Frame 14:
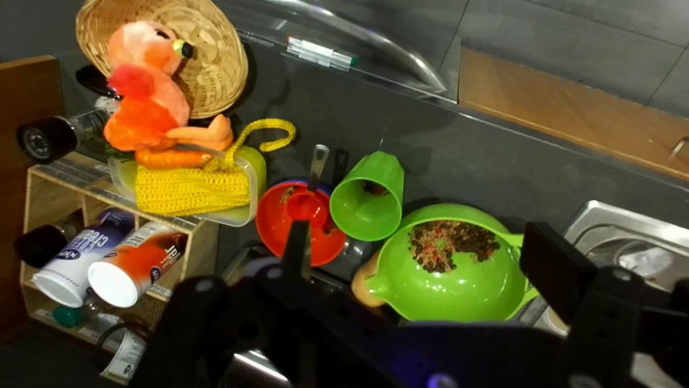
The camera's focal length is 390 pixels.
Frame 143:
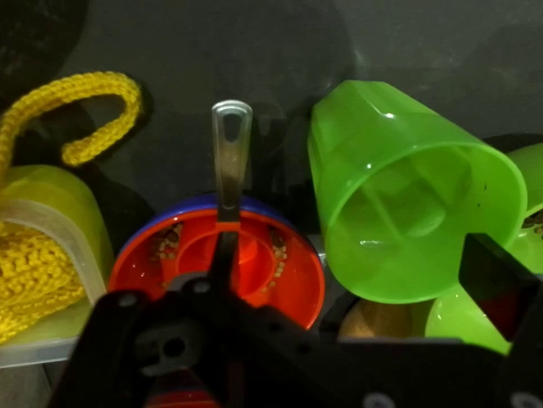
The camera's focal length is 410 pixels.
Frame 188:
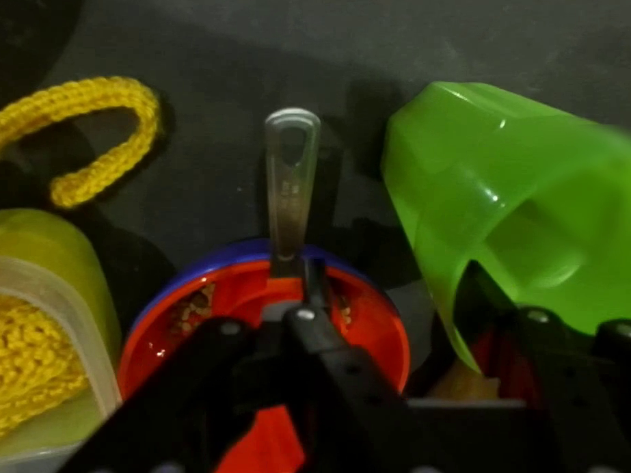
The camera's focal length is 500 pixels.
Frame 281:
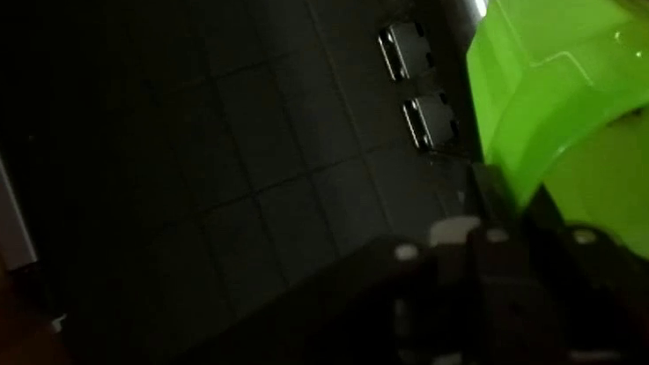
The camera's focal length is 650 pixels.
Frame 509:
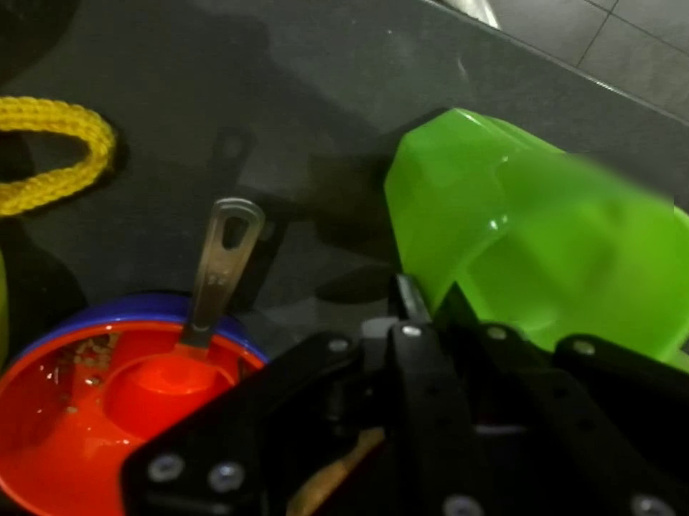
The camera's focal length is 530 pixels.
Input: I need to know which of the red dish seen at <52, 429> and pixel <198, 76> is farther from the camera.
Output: the red dish seen at <52, 429>
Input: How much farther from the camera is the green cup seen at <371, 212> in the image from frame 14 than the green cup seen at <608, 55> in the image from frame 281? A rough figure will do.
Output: 39 cm
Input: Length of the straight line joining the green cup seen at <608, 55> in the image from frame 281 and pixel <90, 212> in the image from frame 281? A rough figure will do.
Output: 46 cm
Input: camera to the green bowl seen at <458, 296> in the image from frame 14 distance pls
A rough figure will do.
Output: 58 cm
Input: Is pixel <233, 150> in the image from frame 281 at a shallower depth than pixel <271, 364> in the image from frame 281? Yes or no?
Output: no
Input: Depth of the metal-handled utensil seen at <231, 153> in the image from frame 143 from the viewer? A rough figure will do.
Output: 21 cm
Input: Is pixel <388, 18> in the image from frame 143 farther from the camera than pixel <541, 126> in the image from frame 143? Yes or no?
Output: no
